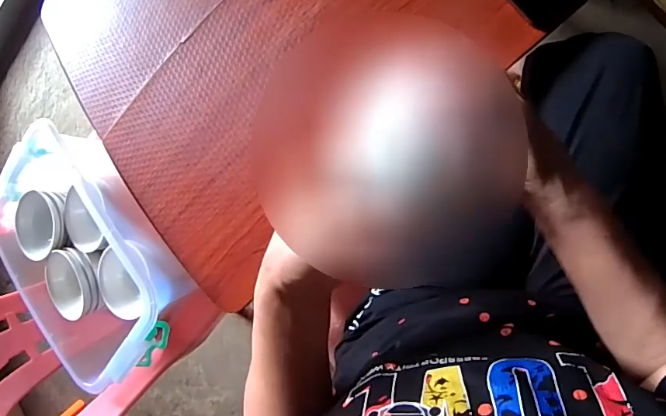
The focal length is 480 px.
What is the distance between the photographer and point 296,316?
0.351 m

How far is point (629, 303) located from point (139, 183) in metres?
0.561

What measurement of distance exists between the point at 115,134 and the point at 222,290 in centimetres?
25.3

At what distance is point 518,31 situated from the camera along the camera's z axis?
0.455 meters

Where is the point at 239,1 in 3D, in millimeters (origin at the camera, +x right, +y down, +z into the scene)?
(-124, -245, 538)

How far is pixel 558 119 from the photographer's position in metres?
0.450

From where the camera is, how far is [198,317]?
710 millimetres

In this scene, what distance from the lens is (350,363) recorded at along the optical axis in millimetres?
476

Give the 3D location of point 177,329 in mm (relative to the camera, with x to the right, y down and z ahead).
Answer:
(-251, 189, 709)

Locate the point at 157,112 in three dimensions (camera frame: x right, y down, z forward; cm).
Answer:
(-23.0, -11.7, 57.7)

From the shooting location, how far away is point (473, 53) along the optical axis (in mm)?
469

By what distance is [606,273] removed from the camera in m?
0.300

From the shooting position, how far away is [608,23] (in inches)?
35.64

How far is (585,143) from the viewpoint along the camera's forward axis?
426mm

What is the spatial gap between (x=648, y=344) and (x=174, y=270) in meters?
0.567
